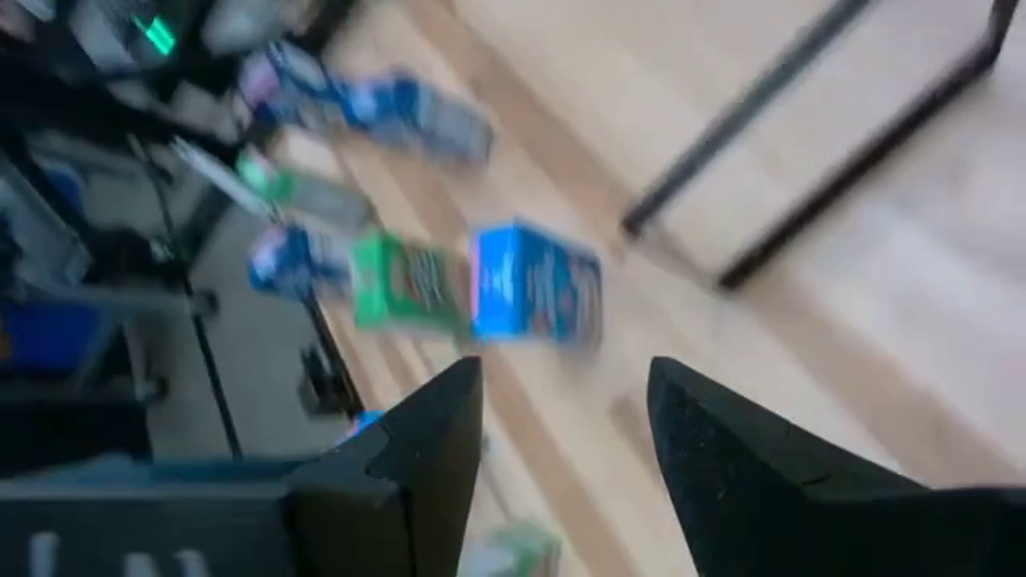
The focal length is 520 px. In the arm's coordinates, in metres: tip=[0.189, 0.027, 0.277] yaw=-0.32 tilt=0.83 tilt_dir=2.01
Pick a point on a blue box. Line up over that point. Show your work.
Blue box: pixel (536, 274)
Going straight down, the gripper lands at: (799, 392)
Offset right in the picture ~ -0.134 m
Offset up in the picture ~ 0.076 m
Picture right, in the arm's axes = (cos(yaw), sin(yaw)) = (cos(-0.32), sin(-0.32)) = (0.949, -0.315)
Picture up, in the arm's axes = (-sin(yaw), cos(yaw)) = (0.315, 0.949)
Move = offset right * picture right + offset up * picture up = -0.134 * (0.949, -0.315) + 0.076 * (0.315, 0.949) = (-0.103, 0.114) m
New position = tip + move = (0.189, 0.027) + (-0.103, 0.114) = (0.086, 0.141) m
Distance to move = sqrt((-0.103)**2 + 0.114**2) = 0.154 m
Lined up to begin with (within 0.02 m)? 0.154 >= 0.02, so no
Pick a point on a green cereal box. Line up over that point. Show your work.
Green cereal box: pixel (411, 278)
Going straight down, the gripper lands at: (799, 392)
Offset right in the picture ~ -0.265 m
Offset up in the picture ~ 0.092 m
Picture right, in the arm's axes = (cos(yaw), sin(yaw)) = (cos(-0.32), sin(-0.32)) = (0.949, -0.315)
Picture up, in the arm's axes = (-sin(yaw), cos(yaw)) = (0.315, 0.949)
Move = offset right * picture right + offset up * picture up = -0.265 * (0.949, -0.315) + 0.092 * (0.315, 0.949) = (-0.223, 0.171) m
New position = tip + move = (0.189, 0.027) + (-0.223, 0.171) = (-0.034, 0.198) m
Distance to move = sqrt((-0.223)**2 + 0.171**2) = 0.281 m
Lined up to begin with (within 0.02 m)? 0.281 >= 0.02, so no
